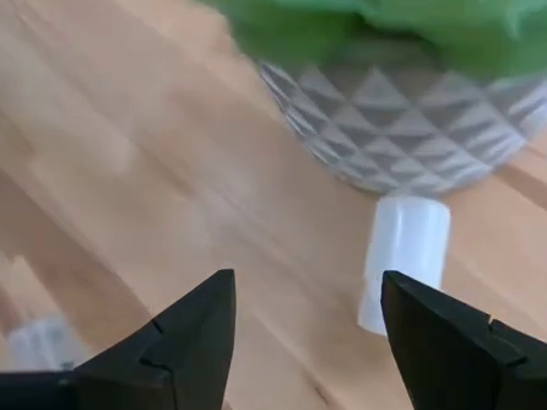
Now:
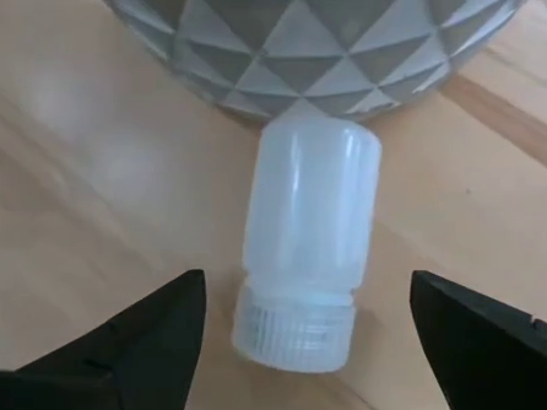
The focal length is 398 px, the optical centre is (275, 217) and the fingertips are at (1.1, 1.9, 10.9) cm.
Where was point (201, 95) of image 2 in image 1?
[339, 177]
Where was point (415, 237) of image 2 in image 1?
[479, 271]
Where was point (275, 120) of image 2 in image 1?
[390, 197]
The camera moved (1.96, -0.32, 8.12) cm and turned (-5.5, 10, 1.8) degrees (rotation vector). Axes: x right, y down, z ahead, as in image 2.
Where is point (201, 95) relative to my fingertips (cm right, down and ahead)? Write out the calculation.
Same point in image 1: (339, 177)
Lens distortion: small
Without the rotation = (339, 177) rotated by (5.5, -10, -1.8) degrees = (267, 138)
Shift in x = 267 - 201 = 66 px
Pixels from centre = 267 - 275 = -8 px
Depth = (focal length * move right - pixels from centre * move ahead) / shift = (398 * 1.96 - (-8) * 8.12) / 66 = (780.08 - (-64.96)) / 66 = 845.04 / 66 = 12.8 cm
Right of the camera = (x - centre x) * depth / focal length = (201 - 275) * 12.8 / 398 = -2.4 cm
Down from the camera = (y - centre y) * depth / focal length = (95 - 217) * 12.8 / 398 = -3.9 cm
From the fingertips = (right, down, depth) - fingertips = (-2.4, -3.9, 12.8) - (1.1, 1.9, 10.9) = (-3.5, -5.8, 1.9) cm
Between the fingers? no
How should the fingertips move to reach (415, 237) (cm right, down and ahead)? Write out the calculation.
Same point in image 1: (479, 271)
Lens distortion: small, but there's too little parallax to triangulate reliably
Depth by eye ~ 12.2 cm
Right of the camera = (x - centre x) * depth / focal length = (415 - 275) * 12.2 / 398 = 4.3 cm
Down from the camera = (y - centre y) * depth / focal length = (237 - 217) * 12.2 / 398 = 0.6 cm
From the fingertips = (right, down, depth) - fingertips = (4.3, 0.6, 12.2) - (1.1, 1.9, 10.9) = (3.2, -1.3, 1.3) cm
Between the fingers? no
